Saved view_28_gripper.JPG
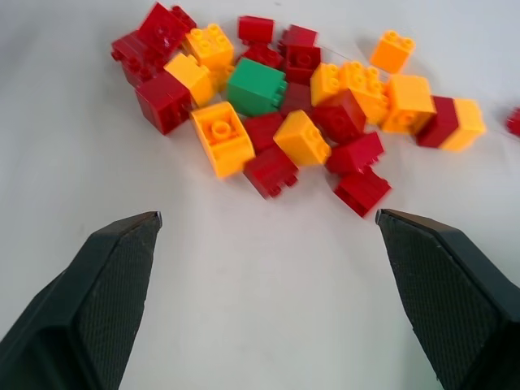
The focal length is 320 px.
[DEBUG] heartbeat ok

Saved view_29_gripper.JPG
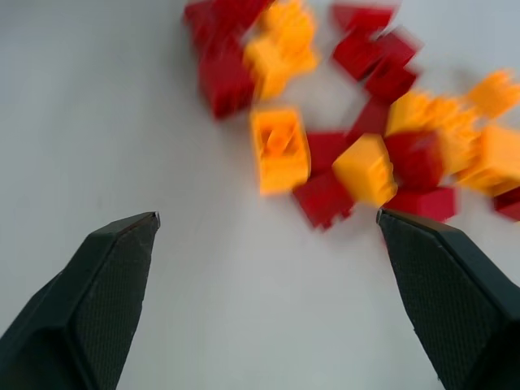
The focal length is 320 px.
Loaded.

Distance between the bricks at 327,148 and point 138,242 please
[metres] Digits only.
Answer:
0.142
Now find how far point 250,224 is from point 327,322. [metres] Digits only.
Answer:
0.073
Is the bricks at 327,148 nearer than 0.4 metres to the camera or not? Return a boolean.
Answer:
true
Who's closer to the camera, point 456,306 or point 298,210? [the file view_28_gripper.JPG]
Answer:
point 456,306
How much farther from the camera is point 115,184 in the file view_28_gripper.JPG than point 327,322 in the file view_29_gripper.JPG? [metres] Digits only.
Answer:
0.044
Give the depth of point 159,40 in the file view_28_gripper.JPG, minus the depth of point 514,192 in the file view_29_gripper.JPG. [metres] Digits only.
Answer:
0.037
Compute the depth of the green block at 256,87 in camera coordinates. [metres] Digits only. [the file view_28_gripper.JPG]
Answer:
0.235
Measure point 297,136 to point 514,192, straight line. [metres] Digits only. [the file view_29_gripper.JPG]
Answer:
0.151
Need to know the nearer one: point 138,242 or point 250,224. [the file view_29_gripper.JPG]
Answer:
point 138,242
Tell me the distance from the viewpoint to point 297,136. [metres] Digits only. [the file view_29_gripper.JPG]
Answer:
0.188
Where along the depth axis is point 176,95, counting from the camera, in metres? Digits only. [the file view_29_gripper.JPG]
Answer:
0.218
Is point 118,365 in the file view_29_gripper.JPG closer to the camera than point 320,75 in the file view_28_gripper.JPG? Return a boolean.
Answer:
true
